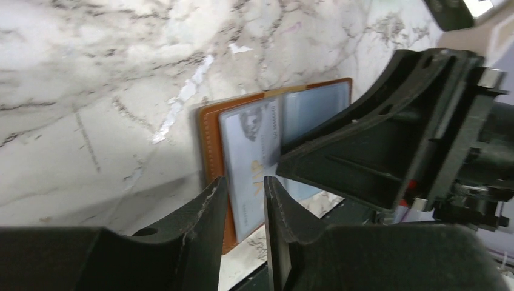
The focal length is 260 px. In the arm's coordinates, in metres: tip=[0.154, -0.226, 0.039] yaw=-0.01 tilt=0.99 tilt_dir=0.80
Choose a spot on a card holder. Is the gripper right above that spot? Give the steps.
Card holder: at (208, 130)
Where the gripper would land: (220, 172)
Gap right in the image ≈ -0.007 m
Gap up in the image ≈ 0.029 m
Image right, in the arm's axes = (cos(yaw), sin(yaw)) = (cos(-0.01), sin(-0.01)) = (1.000, -0.010)
Image up, in the arm's axes = (-sin(yaw), cos(yaw)) = (0.010, 1.000)
Move = gap right × image right + gap up × image up = -0.007 × (1.000, -0.010) + 0.029 × (0.010, 1.000) = (-0.007, 0.029) m
New position = tip + move = (0.154, -0.226) + (-0.007, 0.029) = (0.147, -0.197) m
Length of the move = √((-0.007)² + 0.029²) = 0.030 m
Lined up (within 0.02 m)? 0.030 ≥ 0.02, so no
